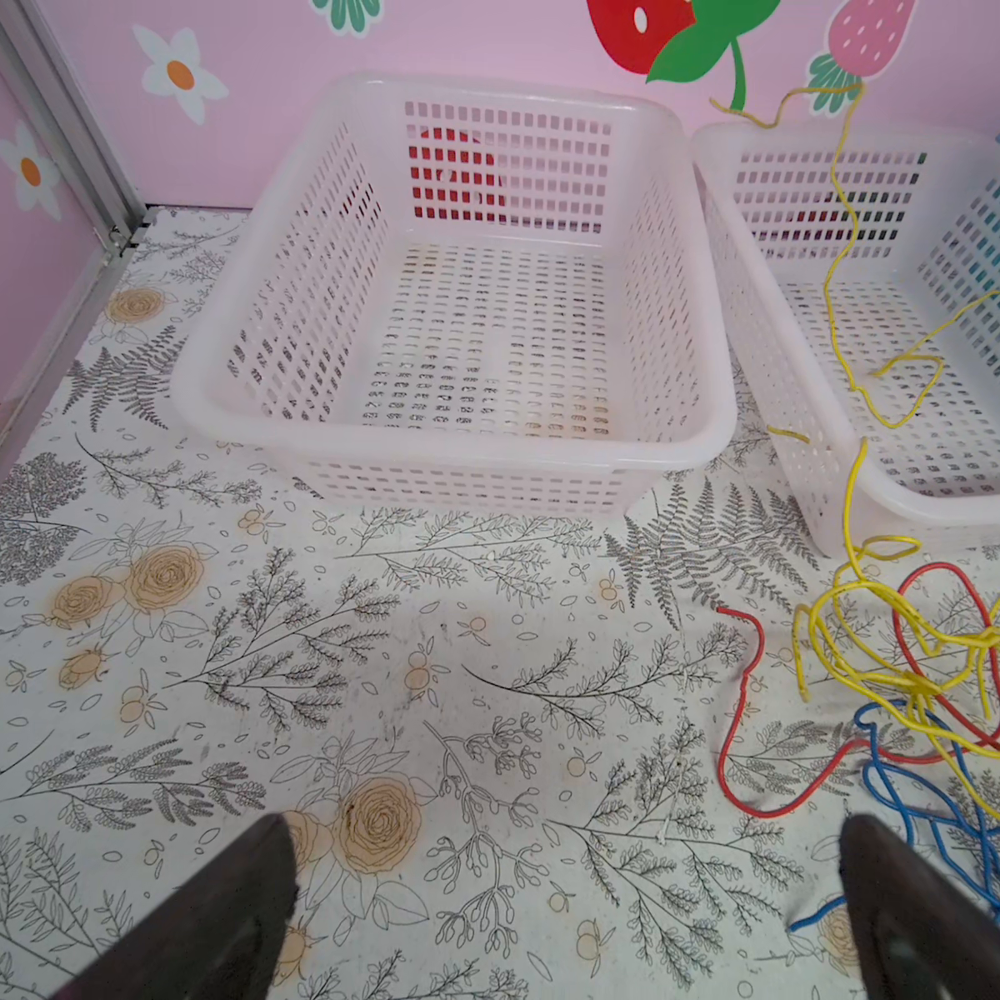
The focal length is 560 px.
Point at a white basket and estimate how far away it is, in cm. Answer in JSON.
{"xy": [458, 331], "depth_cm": 43.3}
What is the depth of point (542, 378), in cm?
41.2
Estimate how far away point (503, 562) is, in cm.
33.9
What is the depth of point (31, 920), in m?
0.233
